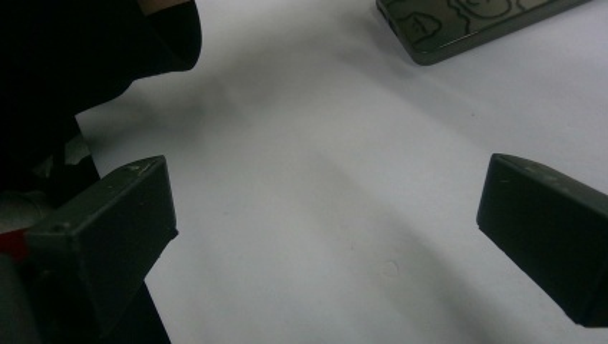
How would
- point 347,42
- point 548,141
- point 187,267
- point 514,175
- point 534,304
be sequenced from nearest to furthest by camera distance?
point 514,175
point 534,304
point 548,141
point 187,267
point 347,42

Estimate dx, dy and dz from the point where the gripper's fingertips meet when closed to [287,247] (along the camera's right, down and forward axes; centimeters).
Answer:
(-1.7, 3.2, 4.5)

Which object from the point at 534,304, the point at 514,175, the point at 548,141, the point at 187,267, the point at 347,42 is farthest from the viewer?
the point at 347,42

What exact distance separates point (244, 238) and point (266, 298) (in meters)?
0.034

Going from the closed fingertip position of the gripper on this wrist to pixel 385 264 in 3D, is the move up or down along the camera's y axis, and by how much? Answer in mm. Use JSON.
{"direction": "down", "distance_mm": 35}

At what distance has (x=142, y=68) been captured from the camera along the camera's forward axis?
18.5 centimetres

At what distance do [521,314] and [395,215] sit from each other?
6.0 cm

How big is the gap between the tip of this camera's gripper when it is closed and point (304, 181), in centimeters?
6.2

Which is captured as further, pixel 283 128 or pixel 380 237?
pixel 283 128

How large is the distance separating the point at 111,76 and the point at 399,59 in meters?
0.177

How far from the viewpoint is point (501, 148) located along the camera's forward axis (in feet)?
0.485

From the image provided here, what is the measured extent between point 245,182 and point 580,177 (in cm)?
16.1

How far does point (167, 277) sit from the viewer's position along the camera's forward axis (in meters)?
0.171

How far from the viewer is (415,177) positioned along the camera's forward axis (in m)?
0.155

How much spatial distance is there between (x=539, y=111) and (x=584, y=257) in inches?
4.71

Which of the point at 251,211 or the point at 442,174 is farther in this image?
the point at 251,211

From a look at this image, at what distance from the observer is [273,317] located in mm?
143

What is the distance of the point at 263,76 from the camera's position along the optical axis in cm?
22.9

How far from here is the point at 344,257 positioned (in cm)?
14.6

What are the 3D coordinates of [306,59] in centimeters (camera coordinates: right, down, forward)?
(0.2, -8.1, 22.4)

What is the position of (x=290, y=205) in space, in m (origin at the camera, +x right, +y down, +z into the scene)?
(-0.007, 0.018, 0.169)

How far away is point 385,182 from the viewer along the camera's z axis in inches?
6.24

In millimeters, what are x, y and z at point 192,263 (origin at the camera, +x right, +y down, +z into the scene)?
(-61, 50, 170)

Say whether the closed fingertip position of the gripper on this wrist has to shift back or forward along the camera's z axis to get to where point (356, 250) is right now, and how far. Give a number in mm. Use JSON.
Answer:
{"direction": "forward", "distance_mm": 34}

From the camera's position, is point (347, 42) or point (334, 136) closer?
point (334, 136)

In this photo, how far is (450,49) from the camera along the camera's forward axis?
17.9 centimetres

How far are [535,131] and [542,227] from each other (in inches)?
4.05
